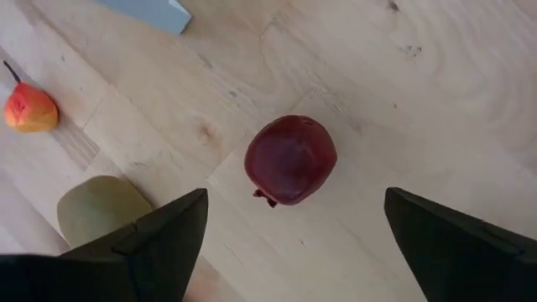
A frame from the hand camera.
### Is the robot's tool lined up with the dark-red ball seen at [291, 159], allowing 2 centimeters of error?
yes

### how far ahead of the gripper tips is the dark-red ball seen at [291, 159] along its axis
0.025 meters

